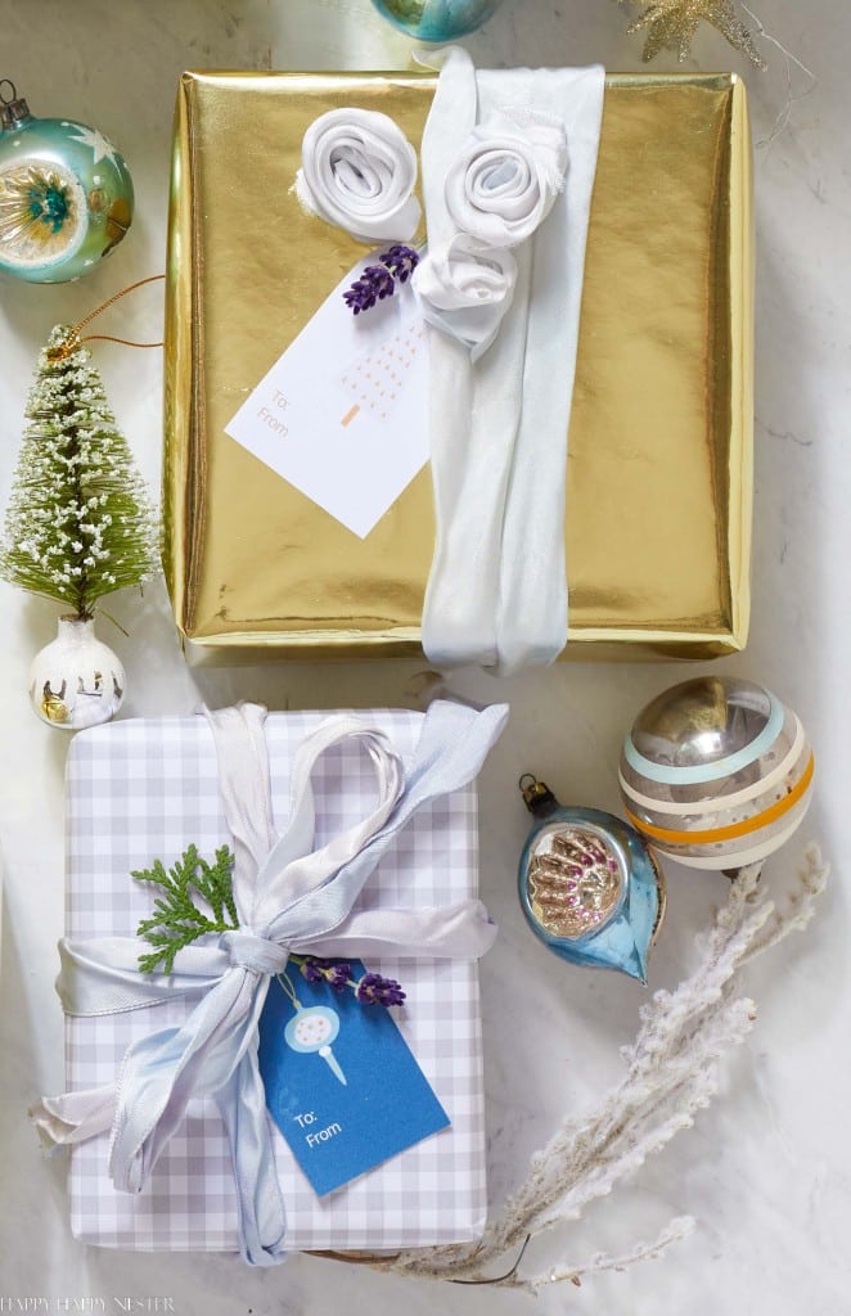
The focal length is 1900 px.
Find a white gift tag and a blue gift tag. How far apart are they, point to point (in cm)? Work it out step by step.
White gift tag: pixel (347, 406), depth ≈ 62.2 cm
Blue gift tag: pixel (341, 1081), depth ≈ 61.6 cm
Difference across the image ≈ 21.9 cm
Depth difference = 62.2 - 61.6 = 0.6 cm
Straight-line distance = √(difference across the image² + depth difference²) = √(21.9² + 0.6²) = 21.9 cm
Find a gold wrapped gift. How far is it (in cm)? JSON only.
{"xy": [618, 417], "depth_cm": 62.7}
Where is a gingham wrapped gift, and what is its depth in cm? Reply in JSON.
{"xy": [391, 889], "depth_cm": 62.4}
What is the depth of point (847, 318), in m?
0.69
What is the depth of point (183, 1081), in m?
0.60
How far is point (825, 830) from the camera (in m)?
0.70
